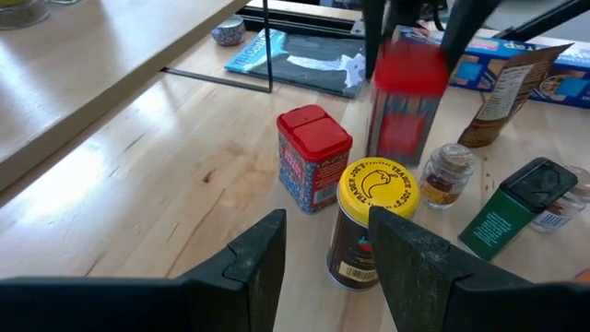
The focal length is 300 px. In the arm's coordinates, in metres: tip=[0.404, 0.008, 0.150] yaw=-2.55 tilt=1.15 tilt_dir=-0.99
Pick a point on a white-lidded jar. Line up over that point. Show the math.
White-lidded jar: pixel (568, 206)
Spot straight below the gripper: below the image
Error right in the image ≈ 0.229 m
Error up in the image ≈ 0.098 m
Image right, in the arm's axes = (cos(yaw), sin(yaw)) = (cos(-2.55), sin(-2.55)) = (-0.830, -0.558)
Image up, in the arm's axes = (-sin(yaw), cos(yaw)) = (0.558, -0.830)
Move = error right × image right + error up × image up = 0.229 × (-0.830, -0.558) + 0.098 × (0.558, -0.830) = (-0.135, -0.209) m
New position = tip + move = (0.404, 0.008) + (-0.135, -0.209) = (0.269, -0.201) m
Distance to move = √((-0.135)² + (-0.209)²) = 0.249 m
Lined up to begin with (within 0.02 m)? 0.249 ≥ 0.02, so no
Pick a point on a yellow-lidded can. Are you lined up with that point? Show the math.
Yellow-lidded can: pixel (378, 183)
Spot straight below the gripper: below the image
Error right in the image ≈ 0.040 m
Error up in the image ≈ 0.058 m
Image right, in the arm's axes = (cos(yaw), sin(yaw)) = (cos(-2.55), sin(-2.55)) = (-0.830, -0.558)
Image up, in the arm's axes = (-sin(yaw), cos(yaw)) = (0.558, -0.830)
Move = error right × image right + error up × image up = 0.040 × (-0.830, -0.558) + 0.058 × (0.558, -0.830) = (-0.001, -0.070) m
New position = tip + move = (0.404, 0.008) + (-0.001, -0.070) = (0.403, -0.062) m
Distance to move = √((-0.001)² + (-0.070)²) = 0.070 m
Lined up (within 0.02 m)? 0.070 ≥ 0.02, so no
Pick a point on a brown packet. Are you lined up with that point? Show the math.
Brown packet: pixel (527, 65)
Spot straight below the gripper: below the image
Error right in the image ≈ 0.220 m
Error up in the image ≈ 0.216 m
Image right, in the arm's axes = (cos(yaw), sin(yaw)) = (cos(-2.55), sin(-2.55)) = (-0.830, -0.558)
Image up, in the arm's axes = (-sin(yaw), cos(yaw)) = (0.558, -0.830)
Move = error right × image right + error up × image up = 0.220 × (-0.830, -0.558) + 0.216 × (0.558, -0.830) = (-0.062, -0.302) m
New position = tip + move = (0.404, 0.008) + (-0.062, -0.302) = (0.342, -0.294) m
Distance to move = √((-0.062)² + (-0.302)²) = 0.308 m
Lined up (within 0.02 m)? 0.308 ≥ 0.02, so no
